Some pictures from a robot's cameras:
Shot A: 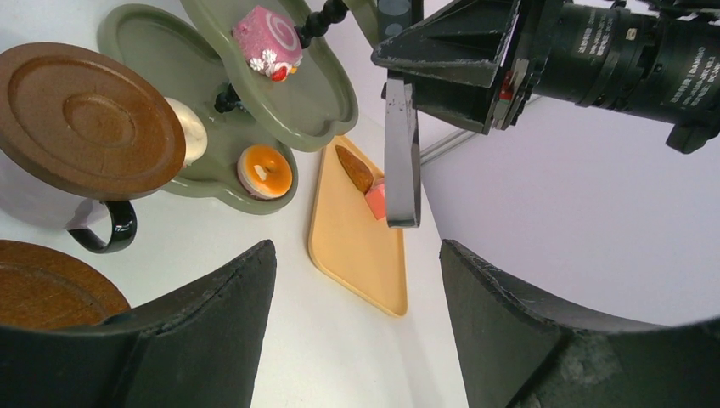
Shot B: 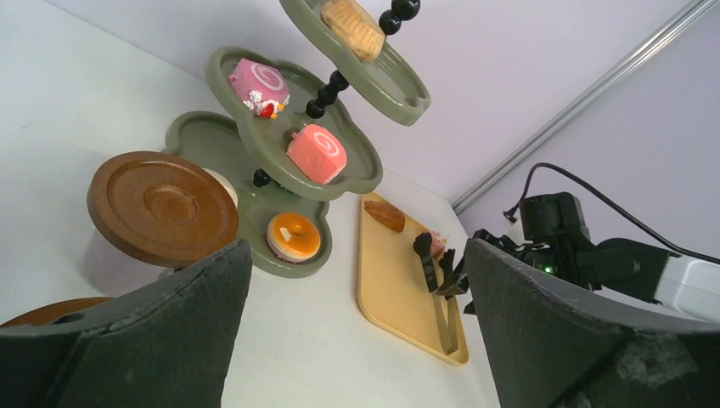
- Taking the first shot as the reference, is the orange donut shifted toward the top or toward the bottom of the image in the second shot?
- toward the bottom
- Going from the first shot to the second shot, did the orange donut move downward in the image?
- yes
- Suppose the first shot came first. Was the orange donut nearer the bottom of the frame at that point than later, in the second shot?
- no
